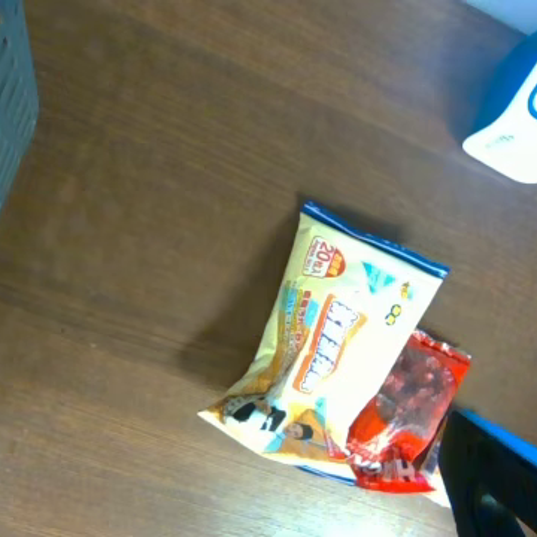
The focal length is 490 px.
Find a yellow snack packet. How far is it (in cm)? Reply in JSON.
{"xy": [358, 285], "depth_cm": 41.6}
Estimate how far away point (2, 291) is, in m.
0.409
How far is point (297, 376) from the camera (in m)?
0.408
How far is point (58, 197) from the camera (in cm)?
41.5
